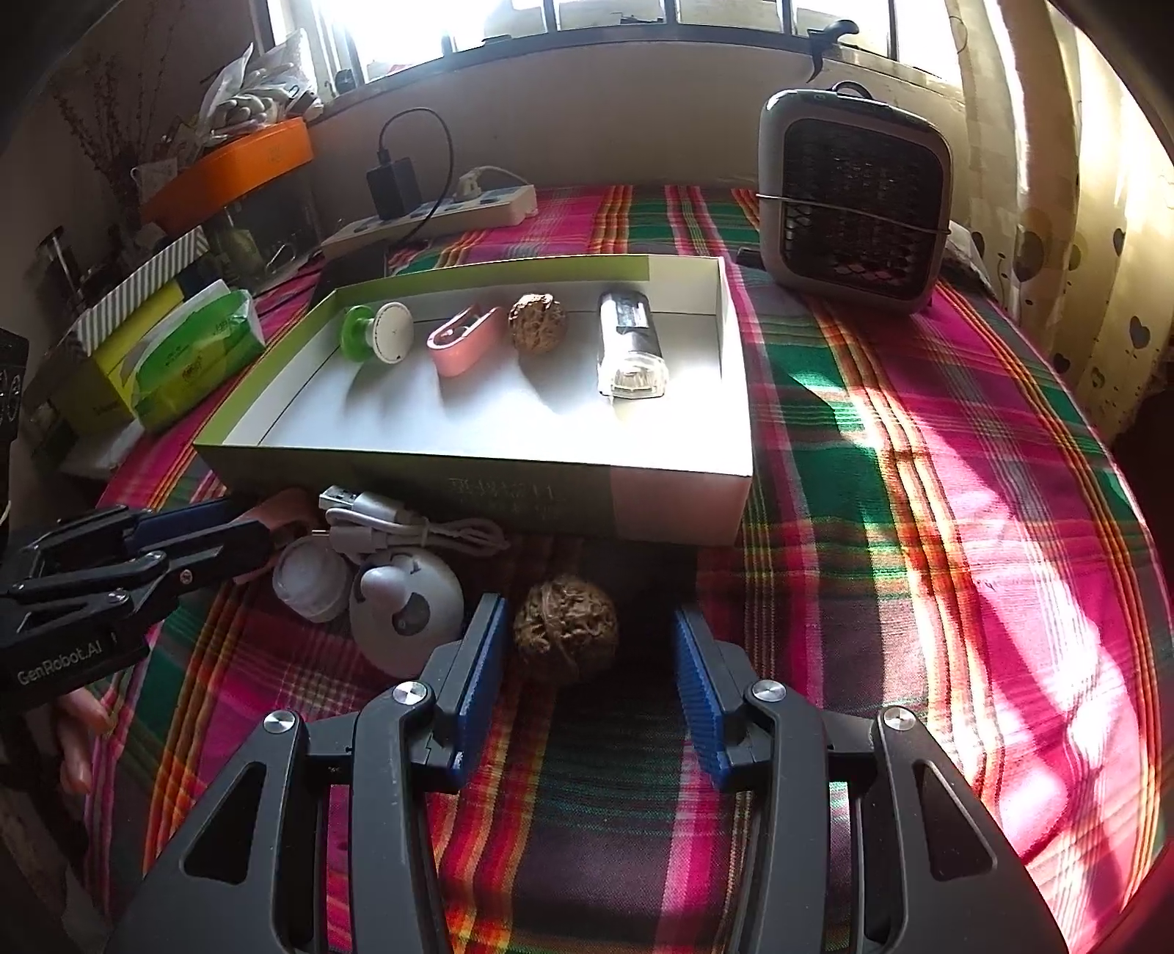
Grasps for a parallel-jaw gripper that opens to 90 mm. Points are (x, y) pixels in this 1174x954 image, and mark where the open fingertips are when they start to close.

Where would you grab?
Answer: [[579, 354], [677, 346]]

